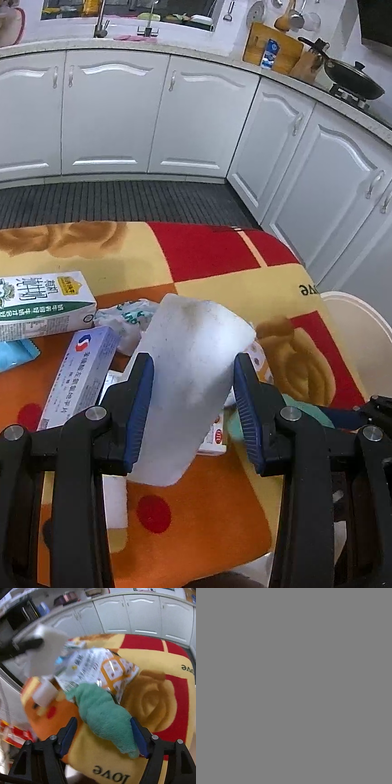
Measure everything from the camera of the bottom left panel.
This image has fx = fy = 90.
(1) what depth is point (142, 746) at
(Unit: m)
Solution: Approximately 0.063 metres
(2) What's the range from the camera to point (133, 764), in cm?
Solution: Approximately 8.5 centimetres
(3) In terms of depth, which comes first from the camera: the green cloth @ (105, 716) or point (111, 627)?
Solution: The green cloth @ (105, 716)
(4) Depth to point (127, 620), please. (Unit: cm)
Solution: Approximately 103.6 centimetres
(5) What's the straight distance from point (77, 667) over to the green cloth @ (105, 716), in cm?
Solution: Approximately 11.2 centimetres
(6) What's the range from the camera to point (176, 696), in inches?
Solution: Approximately 4.7 inches
